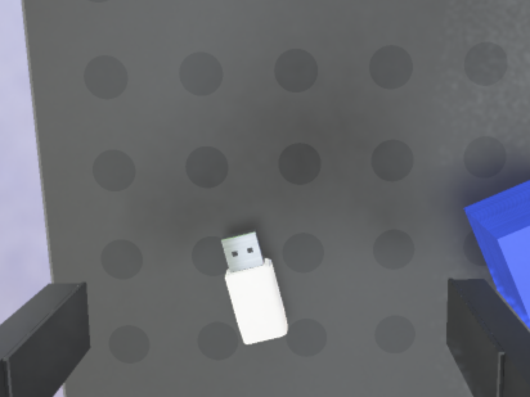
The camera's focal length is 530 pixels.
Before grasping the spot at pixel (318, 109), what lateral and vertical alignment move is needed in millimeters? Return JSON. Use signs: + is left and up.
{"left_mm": -15, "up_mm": 52}
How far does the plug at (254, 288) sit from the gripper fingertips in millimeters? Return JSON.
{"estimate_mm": 34}
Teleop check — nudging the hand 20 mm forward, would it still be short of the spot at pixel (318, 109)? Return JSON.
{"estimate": true}
